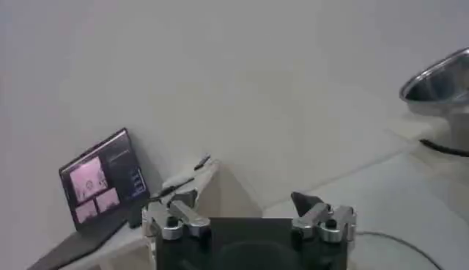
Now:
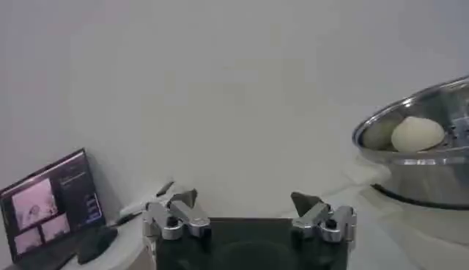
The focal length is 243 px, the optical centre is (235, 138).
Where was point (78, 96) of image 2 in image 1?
[117, 78]
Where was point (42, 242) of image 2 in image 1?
[98, 212]
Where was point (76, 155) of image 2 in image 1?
[119, 134]
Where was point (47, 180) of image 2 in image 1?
[96, 158]
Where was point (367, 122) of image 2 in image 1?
[416, 78]
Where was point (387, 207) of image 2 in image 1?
[441, 164]
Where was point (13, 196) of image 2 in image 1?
[70, 174]
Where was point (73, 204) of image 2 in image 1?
[120, 179]
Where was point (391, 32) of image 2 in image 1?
out of view
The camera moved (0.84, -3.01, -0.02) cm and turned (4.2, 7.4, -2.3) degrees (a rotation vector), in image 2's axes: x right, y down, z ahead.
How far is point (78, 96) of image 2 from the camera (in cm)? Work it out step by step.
In image 1: (117, 78)
Lens distortion: small
Without the rotation = (117, 78) rotated by (-4.2, -7.4, 2.3) degrees = (80, 87)
Parallax in y = 87 - 96 = -9 px, too small to triangulate
Depth ≈ 79.7 cm
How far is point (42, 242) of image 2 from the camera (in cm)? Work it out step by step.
In image 1: (98, 212)
Lens distortion: small
Without the rotation = (98, 212) rotated by (-4.2, -7.4, 2.3) degrees = (45, 233)
Parallax in y = 233 - 242 = -9 px, too small to triangulate
Depth ≈ 81.3 cm
